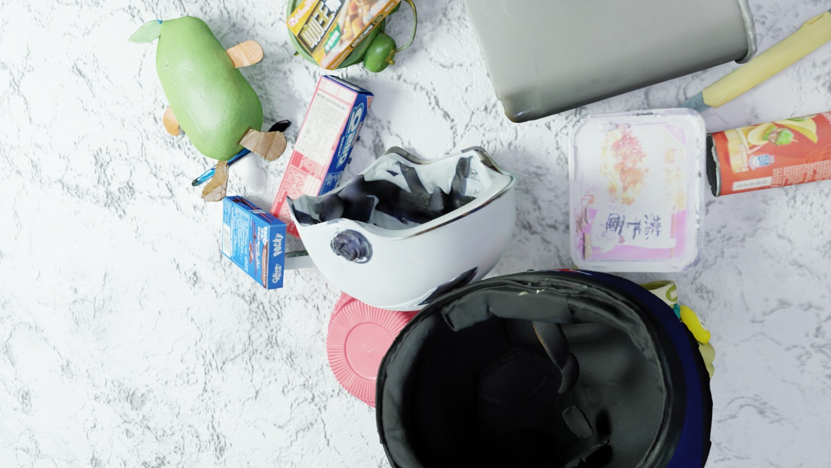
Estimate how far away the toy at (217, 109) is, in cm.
77.8
